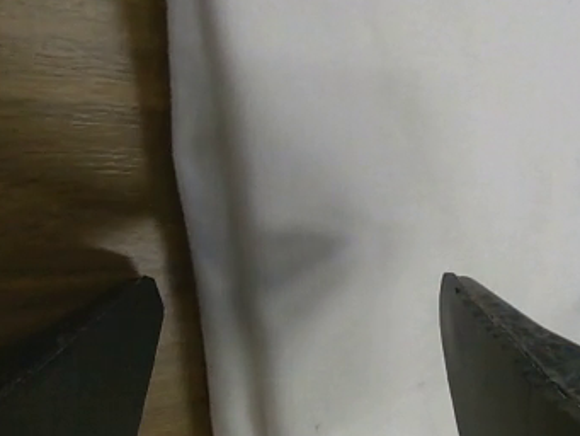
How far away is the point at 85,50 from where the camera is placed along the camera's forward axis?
5.08 inches

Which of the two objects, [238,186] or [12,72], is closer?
[12,72]

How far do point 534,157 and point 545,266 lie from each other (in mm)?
39

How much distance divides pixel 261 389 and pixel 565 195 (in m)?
0.11

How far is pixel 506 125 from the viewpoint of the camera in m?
0.18

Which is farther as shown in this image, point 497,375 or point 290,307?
point 290,307

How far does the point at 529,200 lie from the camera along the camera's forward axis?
0.634 feet

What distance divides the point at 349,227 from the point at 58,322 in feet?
0.24

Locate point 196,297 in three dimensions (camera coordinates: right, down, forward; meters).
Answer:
(-0.023, 0.019, 0.164)

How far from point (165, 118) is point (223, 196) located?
0.068 ft

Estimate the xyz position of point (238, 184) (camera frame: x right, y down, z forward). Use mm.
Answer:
(-11, -7, 143)

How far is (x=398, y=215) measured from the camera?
0.552ft

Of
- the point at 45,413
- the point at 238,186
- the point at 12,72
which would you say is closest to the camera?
the point at 45,413

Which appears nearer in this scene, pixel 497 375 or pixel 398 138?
pixel 497 375

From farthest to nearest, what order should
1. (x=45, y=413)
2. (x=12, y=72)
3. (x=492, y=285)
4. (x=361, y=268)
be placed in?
(x=492, y=285), (x=361, y=268), (x=12, y=72), (x=45, y=413)

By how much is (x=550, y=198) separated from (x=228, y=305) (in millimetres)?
105

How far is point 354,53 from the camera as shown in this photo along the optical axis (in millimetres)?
145

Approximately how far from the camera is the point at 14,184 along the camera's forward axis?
13.0 cm

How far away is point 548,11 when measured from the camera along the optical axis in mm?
174

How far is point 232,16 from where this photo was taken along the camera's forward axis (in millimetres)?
128

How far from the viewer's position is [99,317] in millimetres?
116

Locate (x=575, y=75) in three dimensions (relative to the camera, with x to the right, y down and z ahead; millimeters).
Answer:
(83, -41, 189)

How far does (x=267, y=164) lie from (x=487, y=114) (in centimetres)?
6.6
